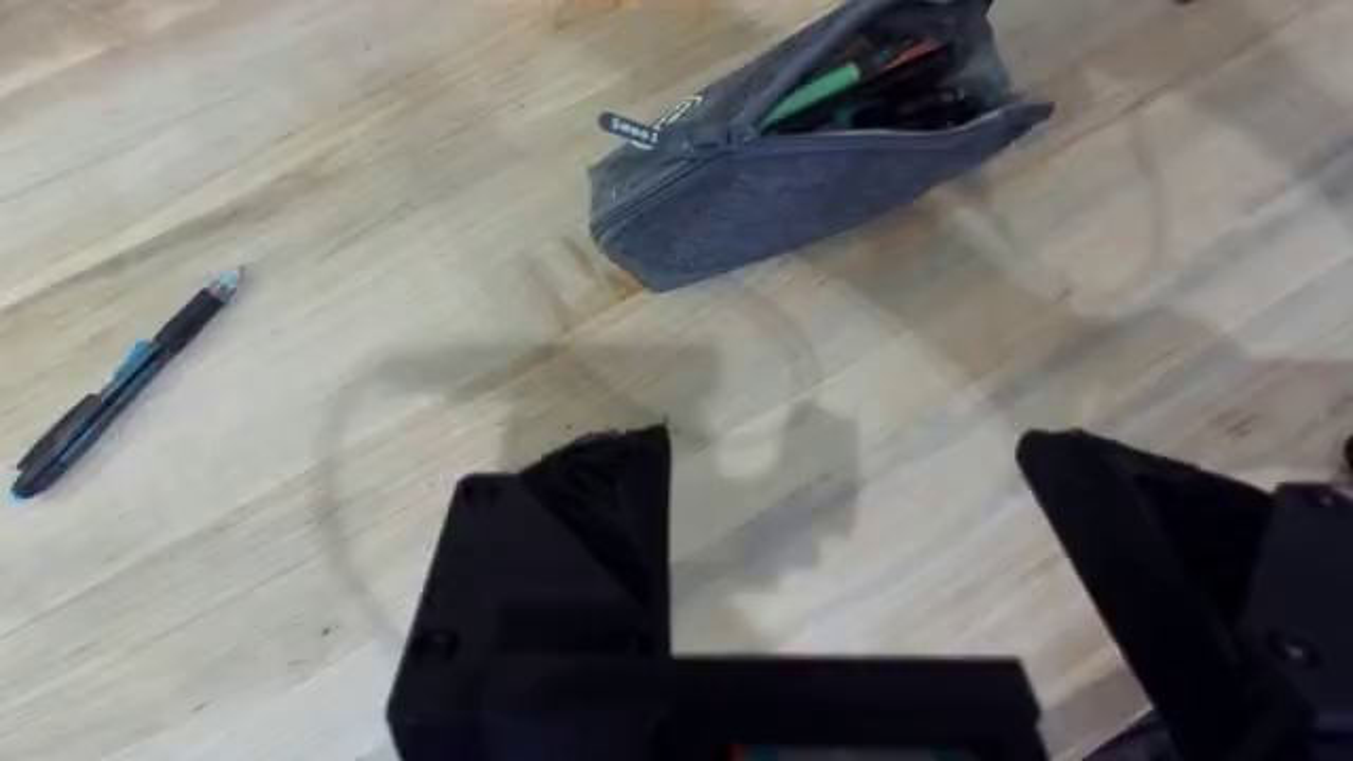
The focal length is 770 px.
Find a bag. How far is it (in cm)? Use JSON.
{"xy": [814, 157], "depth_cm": 34.3}
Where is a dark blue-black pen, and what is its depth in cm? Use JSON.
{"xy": [117, 392], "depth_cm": 36.9}
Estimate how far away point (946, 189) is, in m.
0.444
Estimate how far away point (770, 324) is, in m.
0.425
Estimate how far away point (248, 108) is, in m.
0.388
